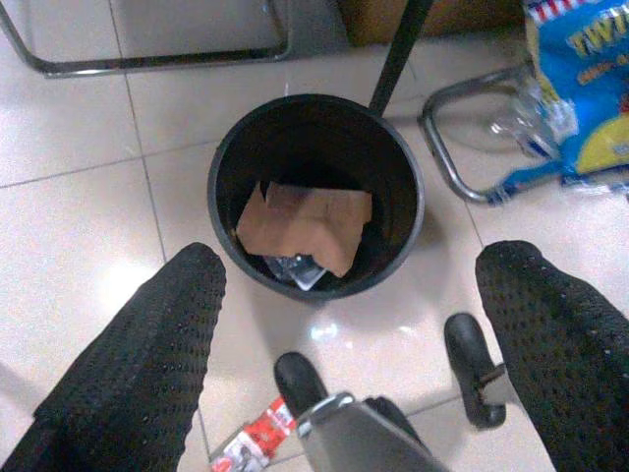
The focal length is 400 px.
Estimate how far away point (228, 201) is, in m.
0.527
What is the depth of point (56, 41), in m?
0.741
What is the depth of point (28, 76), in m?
0.718
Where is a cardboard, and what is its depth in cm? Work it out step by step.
Position in the image: (315, 221)
Opposite edges: (246, 206), (361, 237)
Size in pixels = sqrt((361 - 246)^2 + (237 - 206)^2) = 119 px
Physical size ≈ 18.9 cm
Depth = focal length * physical size / size in pixels = 400 * 18.9 / 119 = 63.5 cm
